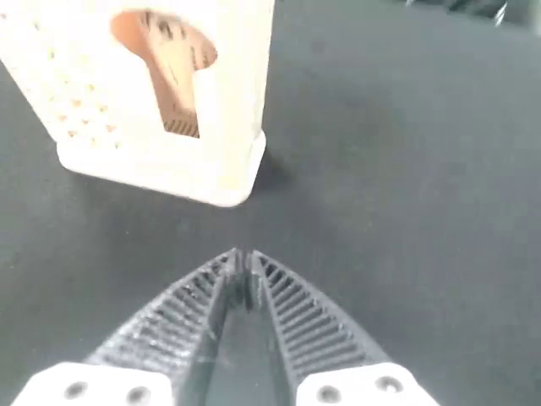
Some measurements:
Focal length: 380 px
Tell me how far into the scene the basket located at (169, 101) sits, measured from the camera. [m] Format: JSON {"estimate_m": 0.217}
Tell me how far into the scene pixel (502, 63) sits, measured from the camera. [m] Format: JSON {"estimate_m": 0.356}
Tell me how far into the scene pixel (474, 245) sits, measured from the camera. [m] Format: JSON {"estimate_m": 0.255}
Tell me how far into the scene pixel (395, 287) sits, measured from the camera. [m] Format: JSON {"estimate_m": 0.235}
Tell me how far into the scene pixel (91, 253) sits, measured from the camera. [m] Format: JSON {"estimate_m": 0.239}
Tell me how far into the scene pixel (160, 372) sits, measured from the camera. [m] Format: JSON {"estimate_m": 0.080}
